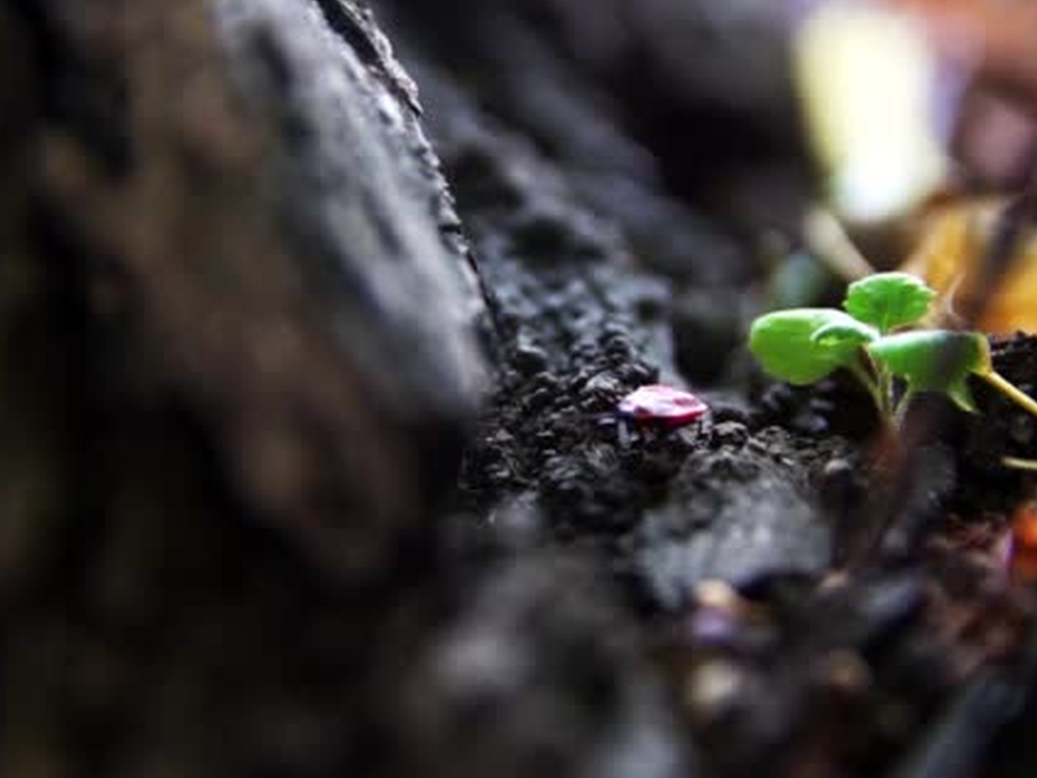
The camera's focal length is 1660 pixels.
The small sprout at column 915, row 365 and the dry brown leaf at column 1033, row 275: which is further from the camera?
The dry brown leaf.
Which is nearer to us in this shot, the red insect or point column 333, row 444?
Point column 333, row 444.
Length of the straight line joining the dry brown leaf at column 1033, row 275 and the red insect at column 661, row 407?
0.082 metres.
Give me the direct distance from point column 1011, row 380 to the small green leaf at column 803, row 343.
0.022 metres.
